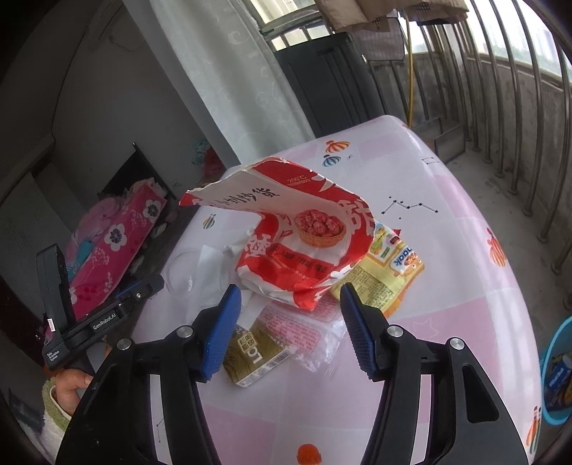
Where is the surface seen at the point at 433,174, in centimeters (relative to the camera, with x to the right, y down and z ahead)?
(20.7, -8.9, 26.7)

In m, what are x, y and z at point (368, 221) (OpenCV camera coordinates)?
(0.065, -0.012, 0.181)

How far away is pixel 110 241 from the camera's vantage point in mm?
1469

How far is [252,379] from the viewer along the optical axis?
173 millimetres

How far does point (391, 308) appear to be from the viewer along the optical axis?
0.17m

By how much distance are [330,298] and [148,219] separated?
222.9 cm

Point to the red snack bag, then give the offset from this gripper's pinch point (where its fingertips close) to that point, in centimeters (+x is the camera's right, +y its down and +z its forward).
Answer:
[296, 244], offset (0.4, -2.7, 11.7)

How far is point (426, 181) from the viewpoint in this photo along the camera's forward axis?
0.867 ft

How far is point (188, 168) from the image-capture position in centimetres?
185.7

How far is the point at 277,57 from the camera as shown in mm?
686

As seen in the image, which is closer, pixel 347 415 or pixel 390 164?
pixel 347 415

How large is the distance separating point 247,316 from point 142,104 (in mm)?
2210

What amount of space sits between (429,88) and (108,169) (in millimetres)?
3503

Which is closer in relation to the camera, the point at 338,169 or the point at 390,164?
the point at 390,164

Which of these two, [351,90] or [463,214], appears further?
[351,90]

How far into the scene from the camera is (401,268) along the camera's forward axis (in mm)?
174

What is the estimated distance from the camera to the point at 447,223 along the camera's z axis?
20.4cm

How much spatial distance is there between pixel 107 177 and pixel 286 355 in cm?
335.4
